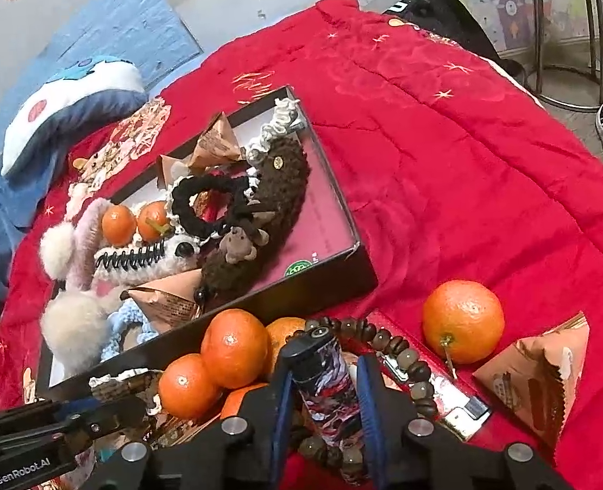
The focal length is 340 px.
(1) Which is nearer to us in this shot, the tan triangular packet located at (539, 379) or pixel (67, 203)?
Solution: the tan triangular packet located at (539, 379)
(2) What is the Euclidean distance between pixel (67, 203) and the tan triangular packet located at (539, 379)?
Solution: 712 mm
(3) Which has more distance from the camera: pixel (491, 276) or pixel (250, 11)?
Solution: pixel (250, 11)
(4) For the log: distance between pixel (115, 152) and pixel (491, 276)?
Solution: 653 mm
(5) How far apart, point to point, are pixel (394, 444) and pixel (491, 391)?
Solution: 80 mm
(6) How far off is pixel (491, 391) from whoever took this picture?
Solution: 118 mm
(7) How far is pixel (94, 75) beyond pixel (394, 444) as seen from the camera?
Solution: 524 mm
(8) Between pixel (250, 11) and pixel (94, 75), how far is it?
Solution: 526 mm
